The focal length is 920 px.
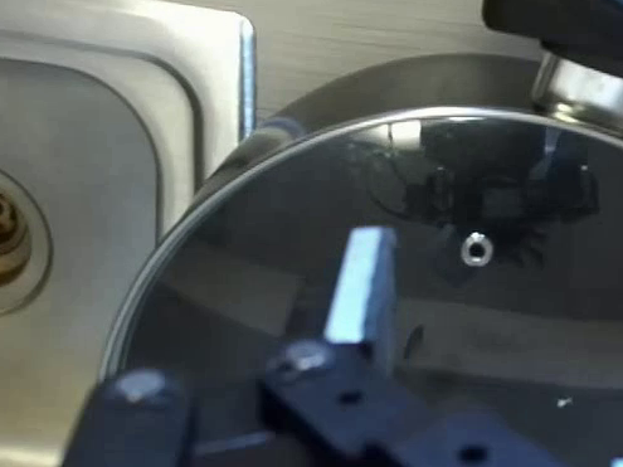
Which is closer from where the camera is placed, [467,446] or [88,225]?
[467,446]

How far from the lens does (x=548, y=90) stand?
0.263 metres

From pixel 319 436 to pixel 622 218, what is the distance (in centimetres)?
20.6

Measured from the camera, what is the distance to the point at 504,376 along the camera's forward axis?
0.331 metres

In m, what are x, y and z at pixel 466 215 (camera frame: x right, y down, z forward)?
(0.052, -0.006, 0.307)

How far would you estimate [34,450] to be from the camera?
48.0 cm

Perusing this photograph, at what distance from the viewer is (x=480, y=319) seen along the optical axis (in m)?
0.326

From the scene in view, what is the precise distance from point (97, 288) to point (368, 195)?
6.81 inches

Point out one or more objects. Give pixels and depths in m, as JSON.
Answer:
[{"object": "lid", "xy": [593, 209], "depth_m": 0.288}]

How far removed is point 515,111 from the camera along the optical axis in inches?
10.60

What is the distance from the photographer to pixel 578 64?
25.4cm

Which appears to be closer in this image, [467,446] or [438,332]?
[467,446]

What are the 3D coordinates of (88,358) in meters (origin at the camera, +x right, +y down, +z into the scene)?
(-0.099, 0.056, 0.453)

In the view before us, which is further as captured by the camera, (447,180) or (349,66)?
(349,66)

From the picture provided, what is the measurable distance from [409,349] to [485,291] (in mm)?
35

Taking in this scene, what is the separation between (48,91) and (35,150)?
0.027m

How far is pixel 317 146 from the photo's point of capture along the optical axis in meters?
0.290

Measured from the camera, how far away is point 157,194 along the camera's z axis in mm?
392
